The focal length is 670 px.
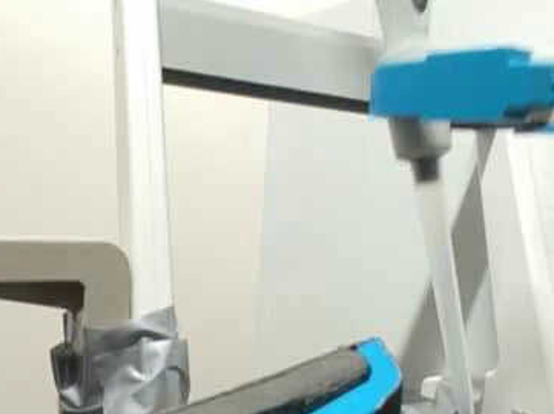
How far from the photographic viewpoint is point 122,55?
0.37m

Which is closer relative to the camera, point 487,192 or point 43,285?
point 43,285

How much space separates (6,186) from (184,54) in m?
0.60

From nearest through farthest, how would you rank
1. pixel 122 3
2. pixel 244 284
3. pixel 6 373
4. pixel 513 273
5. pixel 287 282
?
pixel 122 3, pixel 513 273, pixel 287 282, pixel 6 373, pixel 244 284

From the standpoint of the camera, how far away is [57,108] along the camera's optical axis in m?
0.94

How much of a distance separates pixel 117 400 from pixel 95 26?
2.504 ft

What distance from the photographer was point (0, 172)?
2.979 ft

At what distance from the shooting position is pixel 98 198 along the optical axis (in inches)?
37.70

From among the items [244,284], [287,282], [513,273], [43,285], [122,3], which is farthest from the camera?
[244,284]

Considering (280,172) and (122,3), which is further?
(280,172)

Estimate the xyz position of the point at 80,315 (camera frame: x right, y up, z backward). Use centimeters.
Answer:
(-9.5, -5.3, -32.7)

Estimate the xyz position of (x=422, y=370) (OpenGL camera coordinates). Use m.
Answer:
(0.124, -0.139, -0.556)

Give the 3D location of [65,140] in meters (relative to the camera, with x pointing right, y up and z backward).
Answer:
(-0.288, 0.089, -0.944)

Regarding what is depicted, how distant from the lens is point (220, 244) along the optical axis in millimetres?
1057

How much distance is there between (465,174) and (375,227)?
0.10 metres

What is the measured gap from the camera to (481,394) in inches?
18.77

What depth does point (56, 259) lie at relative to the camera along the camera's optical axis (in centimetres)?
31.8

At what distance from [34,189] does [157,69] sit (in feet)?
2.00

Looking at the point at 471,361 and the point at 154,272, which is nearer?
the point at 154,272

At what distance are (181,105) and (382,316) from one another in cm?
56.6

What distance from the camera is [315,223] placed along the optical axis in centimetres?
66.8

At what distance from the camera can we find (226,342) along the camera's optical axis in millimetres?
1050

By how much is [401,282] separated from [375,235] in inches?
2.09
